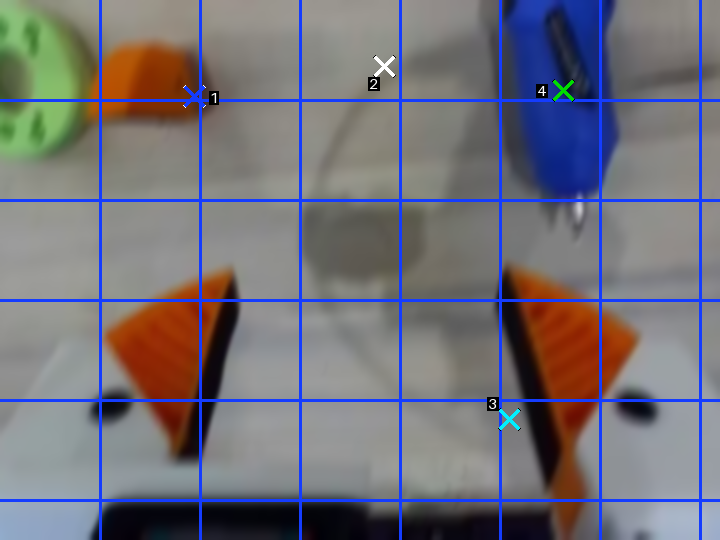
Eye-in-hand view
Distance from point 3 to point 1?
288 mm.
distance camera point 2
318 mm.
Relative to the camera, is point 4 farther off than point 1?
No.
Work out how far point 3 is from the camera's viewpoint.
366 mm.
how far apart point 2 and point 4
102 mm.
